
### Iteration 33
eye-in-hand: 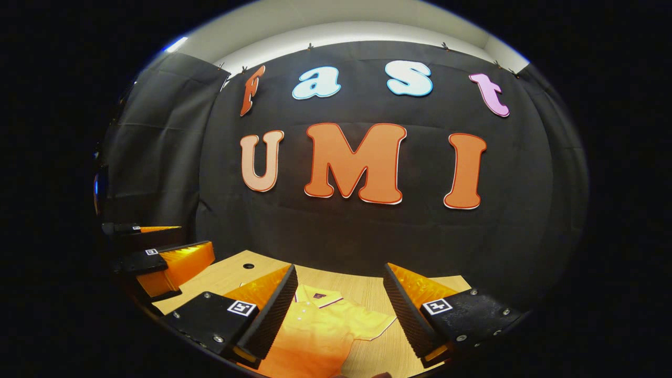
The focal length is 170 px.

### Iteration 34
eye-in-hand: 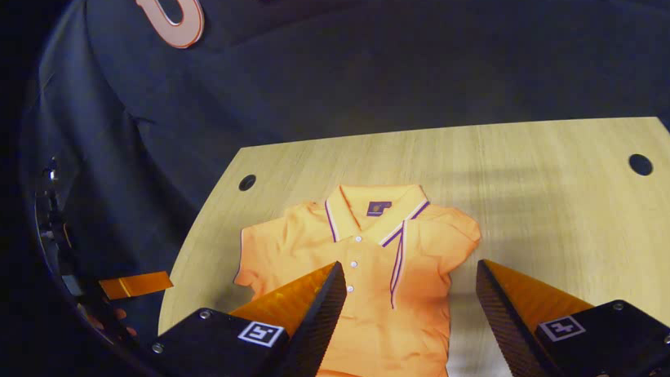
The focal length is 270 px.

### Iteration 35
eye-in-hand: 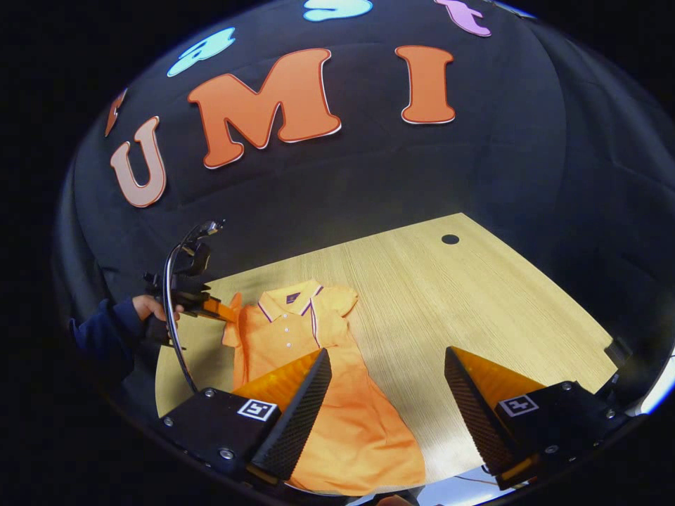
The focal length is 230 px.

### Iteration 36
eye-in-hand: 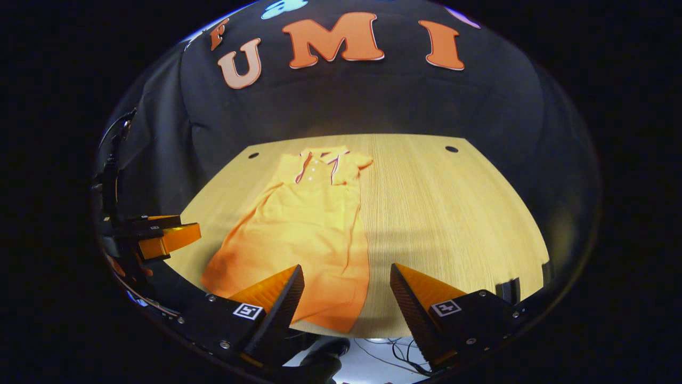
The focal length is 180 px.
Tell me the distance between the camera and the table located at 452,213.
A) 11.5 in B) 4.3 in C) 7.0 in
A
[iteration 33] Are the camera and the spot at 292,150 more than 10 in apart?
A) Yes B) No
A
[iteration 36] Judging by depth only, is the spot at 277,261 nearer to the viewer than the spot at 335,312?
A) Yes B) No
B
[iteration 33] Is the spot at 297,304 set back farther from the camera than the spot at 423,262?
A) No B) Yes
A
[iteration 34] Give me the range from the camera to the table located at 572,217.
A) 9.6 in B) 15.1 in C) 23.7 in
A
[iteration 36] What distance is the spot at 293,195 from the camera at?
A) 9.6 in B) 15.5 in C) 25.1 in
B
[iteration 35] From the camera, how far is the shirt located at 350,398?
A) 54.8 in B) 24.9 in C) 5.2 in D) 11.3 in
D
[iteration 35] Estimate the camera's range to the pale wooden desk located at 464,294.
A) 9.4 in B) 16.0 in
B
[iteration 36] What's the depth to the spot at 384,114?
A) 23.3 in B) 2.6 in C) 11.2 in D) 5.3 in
A
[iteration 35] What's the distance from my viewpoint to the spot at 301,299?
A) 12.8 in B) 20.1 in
B
